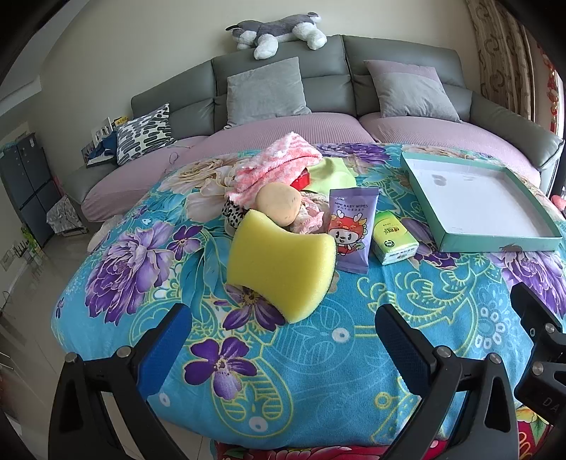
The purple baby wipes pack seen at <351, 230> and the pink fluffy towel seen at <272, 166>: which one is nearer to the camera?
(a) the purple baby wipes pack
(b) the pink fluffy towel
a
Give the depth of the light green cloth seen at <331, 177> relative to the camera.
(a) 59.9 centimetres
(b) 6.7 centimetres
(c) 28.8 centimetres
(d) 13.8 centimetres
c
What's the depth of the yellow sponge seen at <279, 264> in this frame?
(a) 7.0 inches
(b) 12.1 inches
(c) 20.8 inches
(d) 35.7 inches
a
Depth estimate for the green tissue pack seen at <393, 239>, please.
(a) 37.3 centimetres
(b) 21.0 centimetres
b
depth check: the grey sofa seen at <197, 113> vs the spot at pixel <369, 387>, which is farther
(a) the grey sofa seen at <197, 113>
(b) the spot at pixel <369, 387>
a
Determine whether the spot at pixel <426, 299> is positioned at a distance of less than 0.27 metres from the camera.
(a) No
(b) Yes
b
